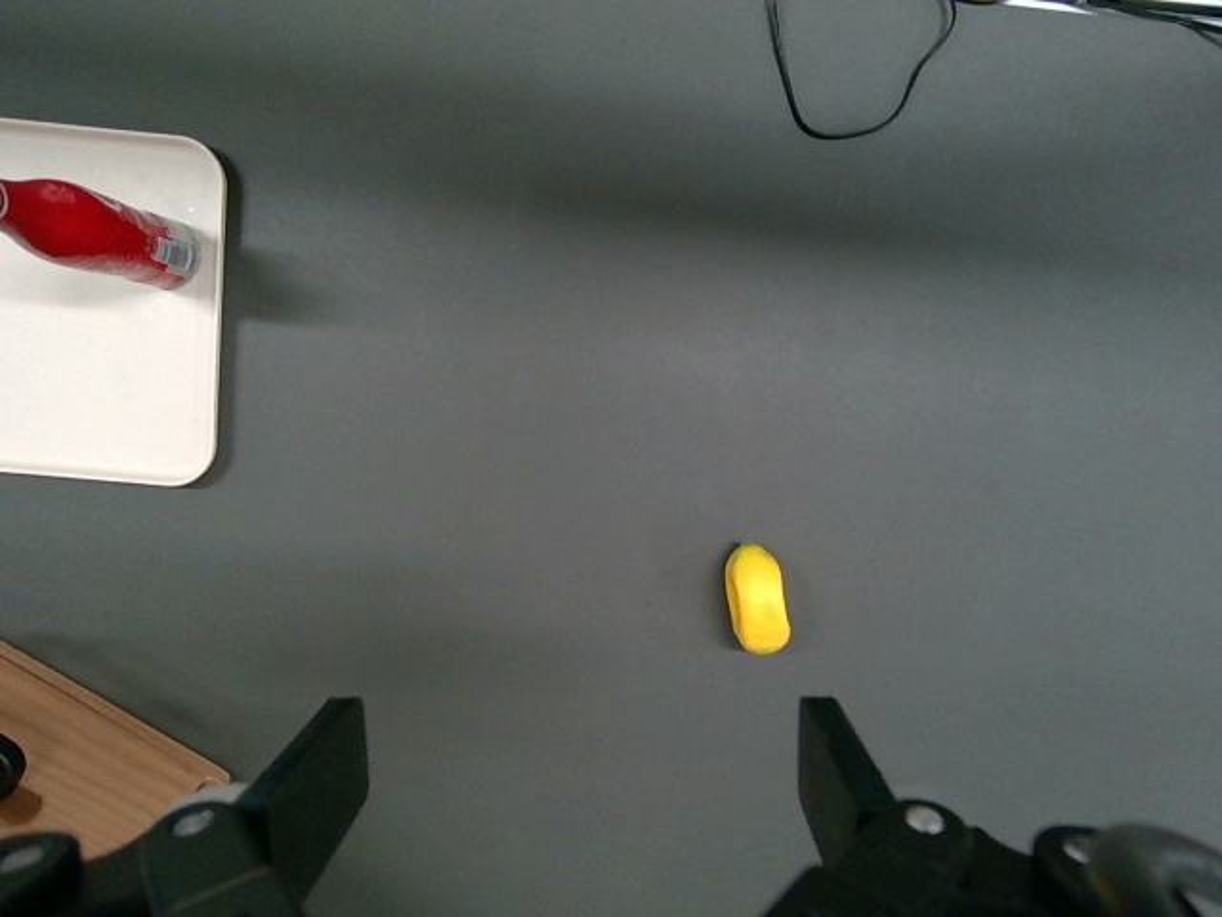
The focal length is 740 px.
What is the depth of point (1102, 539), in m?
0.610
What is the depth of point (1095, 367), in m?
0.597
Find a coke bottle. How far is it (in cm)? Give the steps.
Location: (90, 226)
Edge pixels: (85, 270), (106, 196)
Size in pixels = √((106 - 85)² + (270 - 196)²) = 77 px
Real size ≈ 4.9 cm
Distance = focal length × real size / size in pixels = 740 × 4.9 / 77 = 47.1 cm
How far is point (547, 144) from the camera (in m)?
0.569
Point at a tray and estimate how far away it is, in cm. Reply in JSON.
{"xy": [96, 383], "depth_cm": 57.5}
